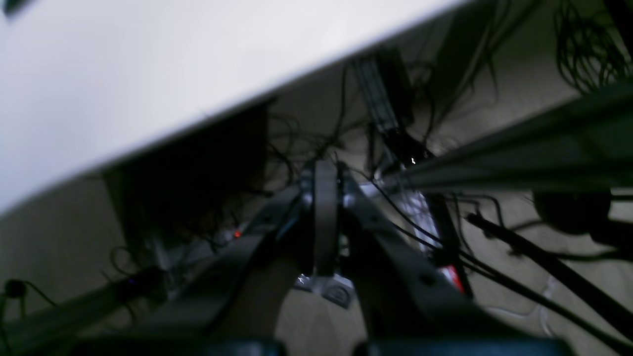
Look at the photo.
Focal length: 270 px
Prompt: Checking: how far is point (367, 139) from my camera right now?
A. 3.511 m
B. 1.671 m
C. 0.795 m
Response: C

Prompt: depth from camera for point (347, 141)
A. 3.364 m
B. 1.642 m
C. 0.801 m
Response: C

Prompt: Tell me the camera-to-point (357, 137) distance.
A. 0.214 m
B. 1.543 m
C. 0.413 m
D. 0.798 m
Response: D

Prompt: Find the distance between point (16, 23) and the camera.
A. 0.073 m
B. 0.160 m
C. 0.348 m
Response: B

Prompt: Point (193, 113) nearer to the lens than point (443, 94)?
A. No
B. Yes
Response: B

